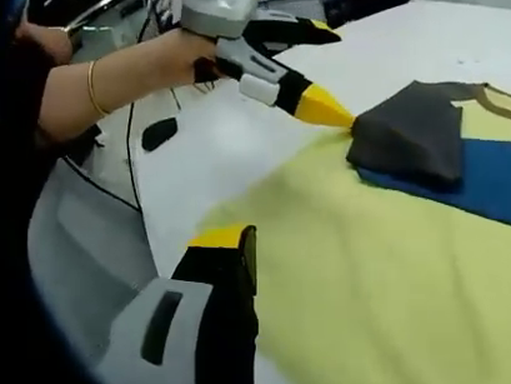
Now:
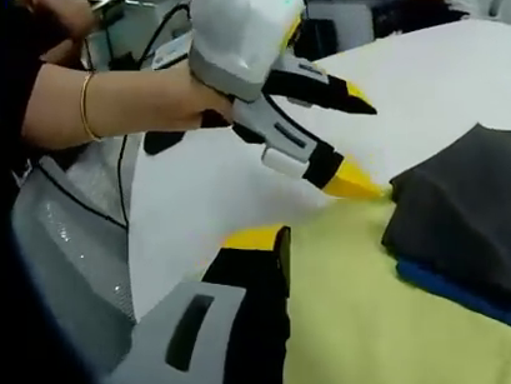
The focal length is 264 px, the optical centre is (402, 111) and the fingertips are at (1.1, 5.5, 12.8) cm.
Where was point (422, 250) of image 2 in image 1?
[376, 161]
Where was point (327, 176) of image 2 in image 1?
[297, 96]
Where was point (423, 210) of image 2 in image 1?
[374, 138]
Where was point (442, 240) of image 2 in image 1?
[389, 153]
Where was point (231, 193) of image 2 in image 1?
[228, 156]
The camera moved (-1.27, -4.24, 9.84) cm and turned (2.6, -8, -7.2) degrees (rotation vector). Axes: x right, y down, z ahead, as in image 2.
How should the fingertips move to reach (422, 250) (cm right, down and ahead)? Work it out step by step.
Same point in image 1: (376, 161)
Lens distortion: too large to triangulate
Depth ≈ 18.6 cm
Right of the camera ≈ 1.6 cm
Down from the camera ≈ 10.9 cm
From the fingertips = (right, down, depth) - fingertips = (1.6, 10.9, 18.6) - (1.1, 5.5, 12.8) = (0.5, 5.4, 5.8) cm
Between the fingers? no
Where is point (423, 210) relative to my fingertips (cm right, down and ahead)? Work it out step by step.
Same point in image 1: (374, 138)
Lens distortion: too large to triangulate
Depth ≈ 22.3 cm
Right of the camera ≈ 1.9 cm
Down from the camera ≈ 8.8 cm
From the fingertips = (right, down, depth) - fingertips = (1.9, 8.8, 22.3) - (1.1, 5.5, 12.8) = (0.8, 3.3, 9.5) cm
Between the fingers? no
